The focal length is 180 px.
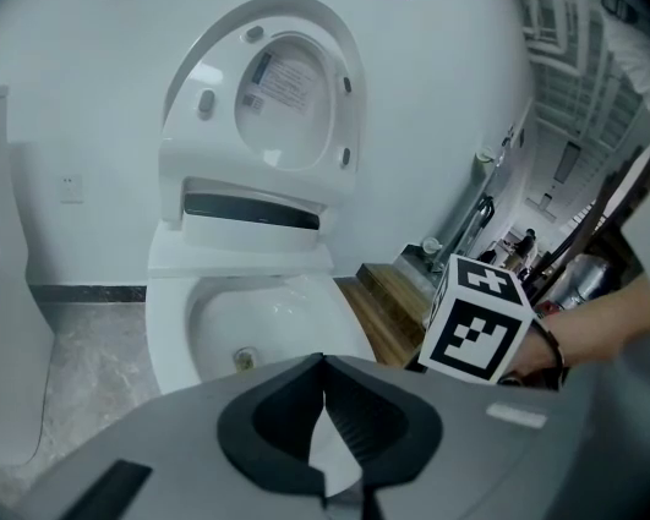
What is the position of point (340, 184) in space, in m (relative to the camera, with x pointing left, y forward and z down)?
(-0.038, 0.419, -0.180)

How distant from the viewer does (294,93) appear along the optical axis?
34.3 centimetres

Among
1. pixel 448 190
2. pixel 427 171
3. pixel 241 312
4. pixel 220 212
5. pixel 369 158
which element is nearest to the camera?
pixel 220 212

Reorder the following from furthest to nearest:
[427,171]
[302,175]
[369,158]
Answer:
[427,171], [369,158], [302,175]

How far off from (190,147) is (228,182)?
88mm

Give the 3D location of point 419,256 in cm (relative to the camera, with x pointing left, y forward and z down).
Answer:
(-77.9, 144.3, -3.3)

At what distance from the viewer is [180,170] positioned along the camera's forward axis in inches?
9.13

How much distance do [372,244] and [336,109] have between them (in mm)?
813

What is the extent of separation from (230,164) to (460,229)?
1.461 metres

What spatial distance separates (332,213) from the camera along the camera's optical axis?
0.467 m

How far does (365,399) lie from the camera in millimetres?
65

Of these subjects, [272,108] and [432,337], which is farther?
[272,108]

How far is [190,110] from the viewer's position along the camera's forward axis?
196 millimetres

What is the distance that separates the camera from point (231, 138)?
0.253m

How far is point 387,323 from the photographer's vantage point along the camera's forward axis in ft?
3.105

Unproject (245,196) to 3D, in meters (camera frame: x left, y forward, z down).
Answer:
(0.160, 0.344, -0.130)

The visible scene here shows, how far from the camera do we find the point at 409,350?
2.776ft

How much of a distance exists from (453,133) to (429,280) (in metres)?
0.935

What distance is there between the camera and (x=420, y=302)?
1.069m

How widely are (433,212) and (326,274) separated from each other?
1121 mm

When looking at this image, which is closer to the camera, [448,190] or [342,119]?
[342,119]

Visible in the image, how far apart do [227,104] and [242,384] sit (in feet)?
1.214

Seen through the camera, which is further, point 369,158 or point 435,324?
point 369,158
